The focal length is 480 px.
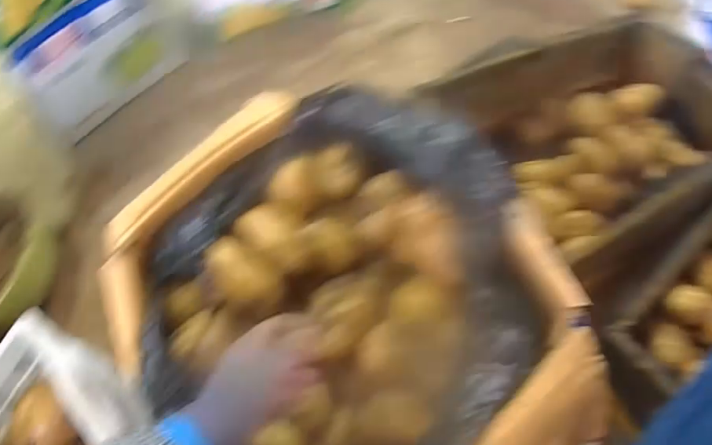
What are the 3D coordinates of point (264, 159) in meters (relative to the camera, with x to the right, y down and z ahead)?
(-0.117, -0.082, 0.606)

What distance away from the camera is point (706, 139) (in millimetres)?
865

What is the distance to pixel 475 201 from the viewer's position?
1.750 feet

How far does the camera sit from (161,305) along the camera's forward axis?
538mm

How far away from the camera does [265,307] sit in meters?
0.553

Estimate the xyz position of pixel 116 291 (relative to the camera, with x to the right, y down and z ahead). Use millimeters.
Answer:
(-287, 67, 521)

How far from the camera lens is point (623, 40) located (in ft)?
3.073

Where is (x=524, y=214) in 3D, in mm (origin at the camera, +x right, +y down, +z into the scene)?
(178, -12, 493)

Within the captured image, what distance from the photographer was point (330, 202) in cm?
64.4

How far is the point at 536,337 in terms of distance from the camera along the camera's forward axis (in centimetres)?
42.8

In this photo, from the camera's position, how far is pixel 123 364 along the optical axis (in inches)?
18.67

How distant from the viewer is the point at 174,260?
1.810 feet
